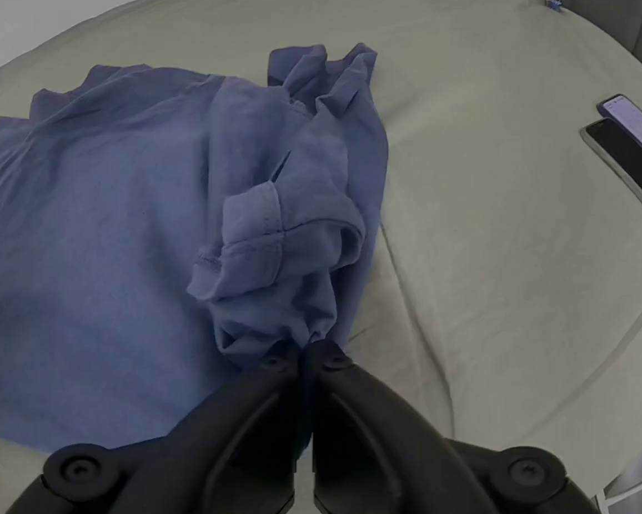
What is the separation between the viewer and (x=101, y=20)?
1.713 ft

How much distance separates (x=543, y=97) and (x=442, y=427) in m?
0.295

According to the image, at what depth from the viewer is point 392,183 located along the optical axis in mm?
186

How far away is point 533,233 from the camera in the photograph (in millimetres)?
164

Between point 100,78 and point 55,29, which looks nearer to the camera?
point 100,78

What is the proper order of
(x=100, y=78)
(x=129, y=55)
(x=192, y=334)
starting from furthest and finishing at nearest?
(x=129, y=55) → (x=100, y=78) → (x=192, y=334)

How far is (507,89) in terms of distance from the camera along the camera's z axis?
0.233 meters

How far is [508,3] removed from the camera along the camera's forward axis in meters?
0.330

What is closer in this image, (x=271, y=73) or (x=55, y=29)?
(x=271, y=73)

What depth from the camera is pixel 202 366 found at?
0.127 meters

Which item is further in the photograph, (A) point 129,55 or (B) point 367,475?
(A) point 129,55

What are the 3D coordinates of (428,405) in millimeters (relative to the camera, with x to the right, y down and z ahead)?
(47, 66, 126)

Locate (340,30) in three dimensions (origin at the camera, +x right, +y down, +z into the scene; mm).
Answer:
(26, -259, 299)

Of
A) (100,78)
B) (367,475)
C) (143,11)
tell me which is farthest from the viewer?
(143,11)

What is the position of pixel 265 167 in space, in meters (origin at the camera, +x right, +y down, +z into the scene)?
(-0.030, -0.047, 0.160)

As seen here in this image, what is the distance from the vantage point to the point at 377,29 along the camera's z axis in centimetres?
29.6

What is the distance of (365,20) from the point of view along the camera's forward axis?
314 mm

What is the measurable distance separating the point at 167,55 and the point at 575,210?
442 millimetres

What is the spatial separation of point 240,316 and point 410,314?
8.0 centimetres

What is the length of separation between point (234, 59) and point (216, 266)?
0.268 metres

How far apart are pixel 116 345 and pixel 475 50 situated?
1.315ft

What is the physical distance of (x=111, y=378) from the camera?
0.121 meters

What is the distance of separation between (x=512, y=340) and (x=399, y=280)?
6.6cm
